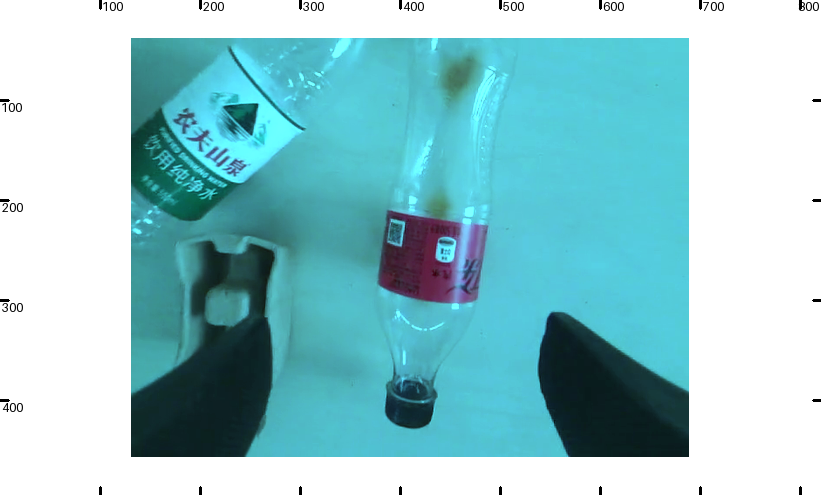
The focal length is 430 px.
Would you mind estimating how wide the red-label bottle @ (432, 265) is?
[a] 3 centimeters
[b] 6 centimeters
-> [b]
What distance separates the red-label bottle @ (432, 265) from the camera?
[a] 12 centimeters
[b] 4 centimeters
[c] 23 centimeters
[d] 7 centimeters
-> [c]
